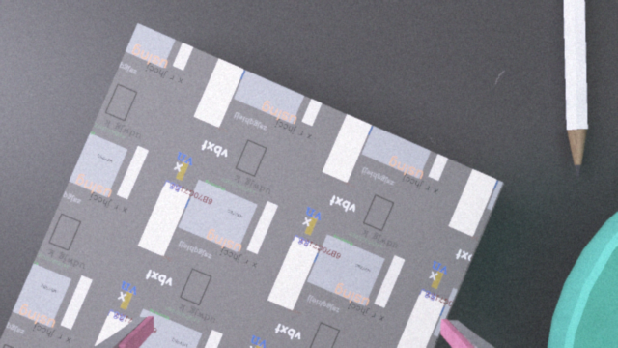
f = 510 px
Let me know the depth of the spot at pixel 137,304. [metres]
Roughly 0.197 metres from the viewpoint.
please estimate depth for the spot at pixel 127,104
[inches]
It's roughly 7.8 inches from the lens.
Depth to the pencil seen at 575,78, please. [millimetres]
Depth: 224 millimetres.
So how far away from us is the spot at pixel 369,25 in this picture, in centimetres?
About 23.0 centimetres from the camera.
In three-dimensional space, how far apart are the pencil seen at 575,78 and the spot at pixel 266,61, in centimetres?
~13.8 centimetres
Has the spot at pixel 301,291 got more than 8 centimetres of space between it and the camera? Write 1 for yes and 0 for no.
1
